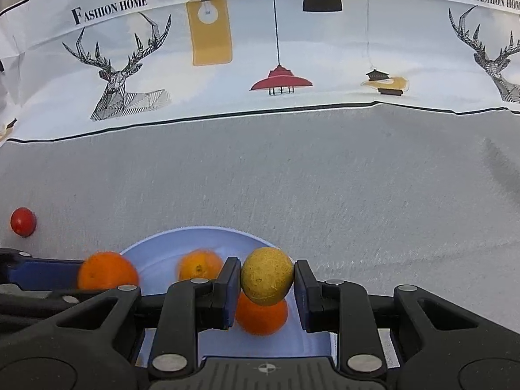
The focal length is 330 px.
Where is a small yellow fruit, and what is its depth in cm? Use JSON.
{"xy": [267, 271], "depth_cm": 13.2}
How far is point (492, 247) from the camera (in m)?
0.251
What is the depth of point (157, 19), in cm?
42.9
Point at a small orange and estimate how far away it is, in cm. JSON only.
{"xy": [200, 263], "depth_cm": 22.9}
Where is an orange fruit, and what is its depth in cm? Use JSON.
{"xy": [102, 271], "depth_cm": 15.6}
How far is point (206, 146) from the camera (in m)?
0.358
